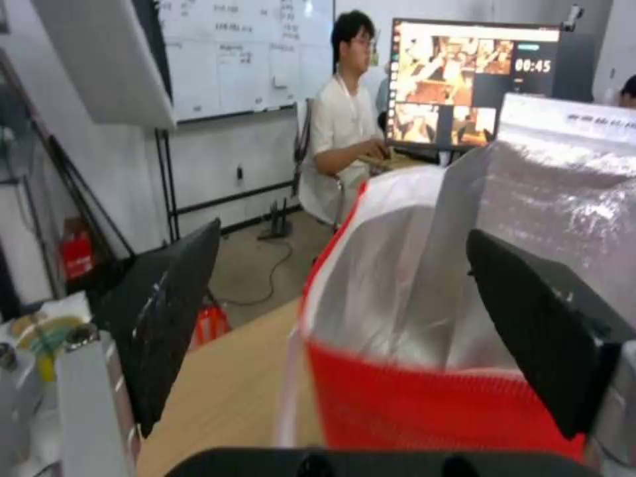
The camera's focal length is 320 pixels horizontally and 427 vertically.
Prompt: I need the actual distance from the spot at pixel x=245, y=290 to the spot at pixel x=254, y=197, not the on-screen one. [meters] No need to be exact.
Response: roughly 1.0 metres

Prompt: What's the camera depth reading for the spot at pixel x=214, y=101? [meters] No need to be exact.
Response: roughly 2.5 metres

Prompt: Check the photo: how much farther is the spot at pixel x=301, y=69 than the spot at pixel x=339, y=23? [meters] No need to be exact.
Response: roughly 1.0 metres

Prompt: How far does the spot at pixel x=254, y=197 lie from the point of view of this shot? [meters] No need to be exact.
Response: roughly 3.1 metres

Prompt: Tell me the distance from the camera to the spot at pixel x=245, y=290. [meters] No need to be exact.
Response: roughly 2.3 metres

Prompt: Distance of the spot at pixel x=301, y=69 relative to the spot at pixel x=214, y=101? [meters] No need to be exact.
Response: roughly 0.9 metres

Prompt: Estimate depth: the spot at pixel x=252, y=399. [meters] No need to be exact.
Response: roughly 0.5 metres

